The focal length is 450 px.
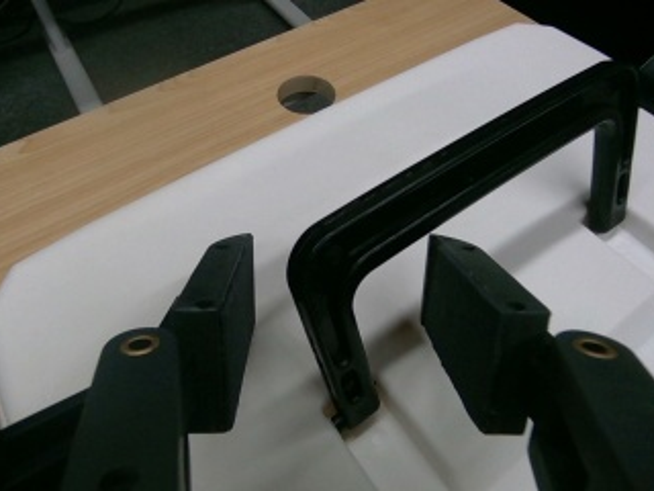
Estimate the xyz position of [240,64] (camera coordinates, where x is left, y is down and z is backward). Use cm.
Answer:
(7.9, -16.3, -39.5)

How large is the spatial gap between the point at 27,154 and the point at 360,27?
1.037ft

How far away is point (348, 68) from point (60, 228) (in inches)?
10.67

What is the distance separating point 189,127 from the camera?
0.350 meters

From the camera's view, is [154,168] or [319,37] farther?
[319,37]

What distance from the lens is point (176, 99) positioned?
36.6 cm

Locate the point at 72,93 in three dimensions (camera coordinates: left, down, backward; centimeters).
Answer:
(72.4, -43.3, -121.0)

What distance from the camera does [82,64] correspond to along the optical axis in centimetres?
132.5

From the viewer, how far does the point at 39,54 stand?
1.348m

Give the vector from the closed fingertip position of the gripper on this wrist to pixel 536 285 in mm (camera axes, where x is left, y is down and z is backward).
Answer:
(-54, 3, -9)

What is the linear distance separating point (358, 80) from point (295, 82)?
0.056m

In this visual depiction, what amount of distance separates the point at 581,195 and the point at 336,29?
351mm

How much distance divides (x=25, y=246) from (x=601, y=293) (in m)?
0.319

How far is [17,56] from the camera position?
52.72 inches

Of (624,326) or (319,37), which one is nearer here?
(624,326)

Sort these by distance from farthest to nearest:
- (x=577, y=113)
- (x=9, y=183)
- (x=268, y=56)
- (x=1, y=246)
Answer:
1. (x=268, y=56)
2. (x=9, y=183)
3. (x=1, y=246)
4. (x=577, y=113)

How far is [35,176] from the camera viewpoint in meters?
0.314

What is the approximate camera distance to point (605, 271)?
131 mm

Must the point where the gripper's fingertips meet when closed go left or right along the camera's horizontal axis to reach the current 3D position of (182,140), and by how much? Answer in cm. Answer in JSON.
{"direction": "left", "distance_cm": 11.6}

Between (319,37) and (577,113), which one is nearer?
(577,113)

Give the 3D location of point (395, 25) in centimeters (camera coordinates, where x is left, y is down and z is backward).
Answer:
(-6.6, -21.4, -43.7)

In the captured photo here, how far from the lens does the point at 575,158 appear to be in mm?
151

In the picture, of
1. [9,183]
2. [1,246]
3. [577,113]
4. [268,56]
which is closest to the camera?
[577,113]

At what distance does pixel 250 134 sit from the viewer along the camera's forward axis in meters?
0.349

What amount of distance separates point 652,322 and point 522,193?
0.050 metres

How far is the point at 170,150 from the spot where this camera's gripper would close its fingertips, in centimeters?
26.7
